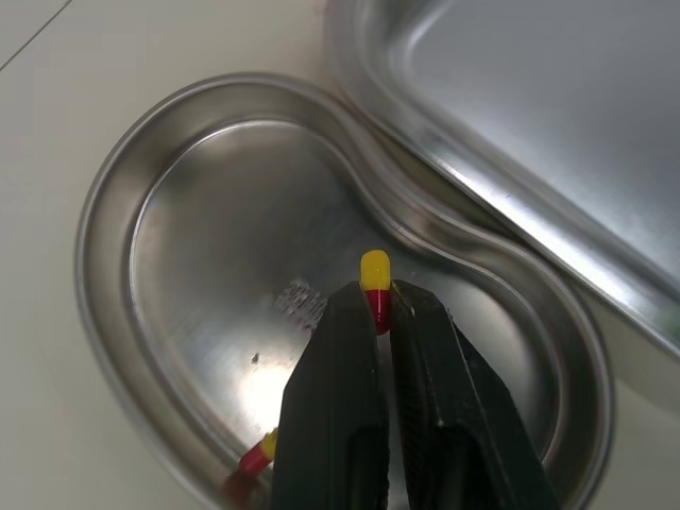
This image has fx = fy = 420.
Compute the depth of the spot at (527, 392) in camera coordinates. [inches] Number only. Answer: 4.9
Find the distance between the spot at (462, 16) and the spot at (592, 464). [inches] Number only. Answer: 6.4
how far apart the spot at (480, 386) and the spot at (527, 392)
[inches] Number only. Answer: 2.9
What's the depth of the spot at (360, 53) in this frame in inches? Number only. Answer: 5.8
What distance separates the spot at (592, 464) from the camera in inches? Number only. Answer: 4.1
Would you say the spot at (480, 386) sits under 5 in away from the camera? Answer: yes
Checking: how far is the spot at (462, 16) from my camera right now in inches? Number only. Answer: 6.5
Is the camera more than 2 in away from the spot at (580, 315)? Answer: yes
